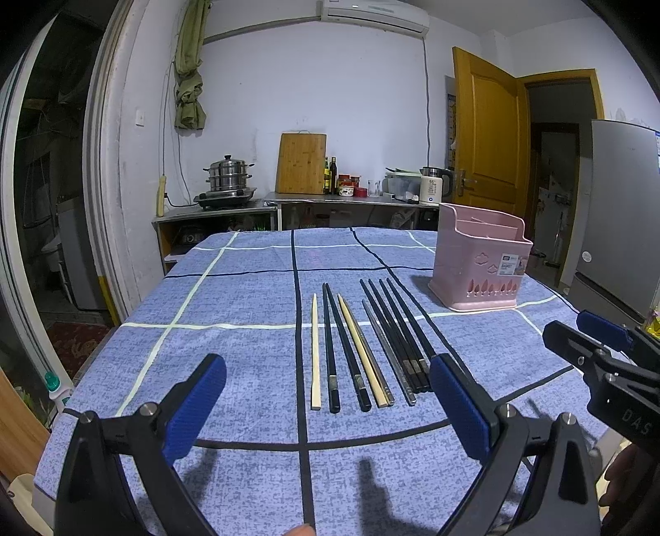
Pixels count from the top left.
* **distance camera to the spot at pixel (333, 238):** 63 cm.
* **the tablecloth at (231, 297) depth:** 34 cm.
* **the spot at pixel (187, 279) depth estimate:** 39 cm.
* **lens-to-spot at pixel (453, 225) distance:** 31 cm.
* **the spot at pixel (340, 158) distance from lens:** 163 cm.
